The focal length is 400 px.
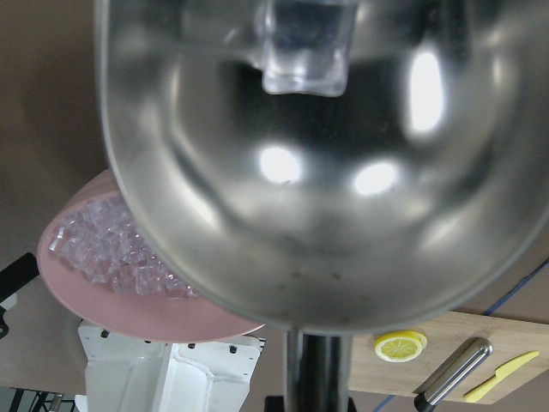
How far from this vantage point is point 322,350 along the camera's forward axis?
0.090 metres

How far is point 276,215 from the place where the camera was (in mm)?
105

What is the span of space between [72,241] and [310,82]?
23.9 cm

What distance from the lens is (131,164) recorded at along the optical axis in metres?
0.098

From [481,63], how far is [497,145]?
0.021m

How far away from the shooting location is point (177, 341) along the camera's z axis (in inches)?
15.41

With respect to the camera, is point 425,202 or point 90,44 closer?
point 425,202

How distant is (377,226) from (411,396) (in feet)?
2.210

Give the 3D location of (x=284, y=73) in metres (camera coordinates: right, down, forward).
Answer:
(0.002, -0.032, 0.096)

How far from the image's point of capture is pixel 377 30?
0.306ft

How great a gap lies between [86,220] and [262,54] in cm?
22.1

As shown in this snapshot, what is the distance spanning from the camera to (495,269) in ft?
0.334

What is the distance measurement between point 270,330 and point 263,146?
496mm

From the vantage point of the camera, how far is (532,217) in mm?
98

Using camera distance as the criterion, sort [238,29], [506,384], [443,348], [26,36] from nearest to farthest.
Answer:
[238,29], [26,36], [443,348], [506,384]

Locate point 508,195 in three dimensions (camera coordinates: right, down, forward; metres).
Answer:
(0.059, -0.002, 0.101)

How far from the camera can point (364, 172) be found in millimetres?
106

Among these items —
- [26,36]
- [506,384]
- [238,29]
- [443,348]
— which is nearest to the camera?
[238,29]

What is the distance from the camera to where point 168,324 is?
39.9 centimetres

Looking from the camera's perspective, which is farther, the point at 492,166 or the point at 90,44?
the point at 90,44

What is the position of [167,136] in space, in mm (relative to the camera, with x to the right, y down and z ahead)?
(-28, -18, 103)

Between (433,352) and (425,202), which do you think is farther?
(433,352)

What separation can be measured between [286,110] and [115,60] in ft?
0.141
